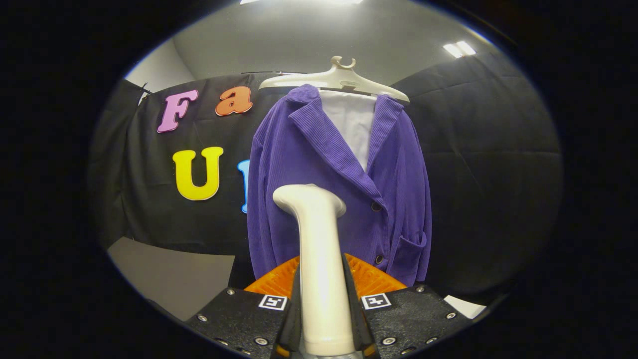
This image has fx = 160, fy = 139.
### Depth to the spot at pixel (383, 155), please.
28.6 cm

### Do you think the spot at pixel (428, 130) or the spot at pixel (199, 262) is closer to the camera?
the spot at pixel (199, 262)

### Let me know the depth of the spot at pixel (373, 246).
27.8 cm

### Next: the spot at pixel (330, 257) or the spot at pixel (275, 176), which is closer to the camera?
the spot at pixel (330, 257)

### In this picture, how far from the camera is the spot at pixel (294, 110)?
25.9 cm

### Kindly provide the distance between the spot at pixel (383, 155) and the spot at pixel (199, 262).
49.4 cm

